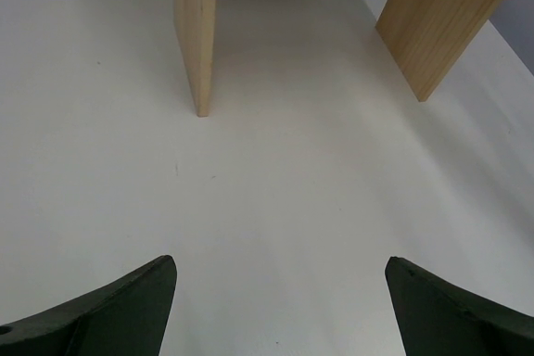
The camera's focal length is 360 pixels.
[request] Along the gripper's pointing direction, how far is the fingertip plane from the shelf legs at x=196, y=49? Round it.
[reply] Approximately 0.36 m
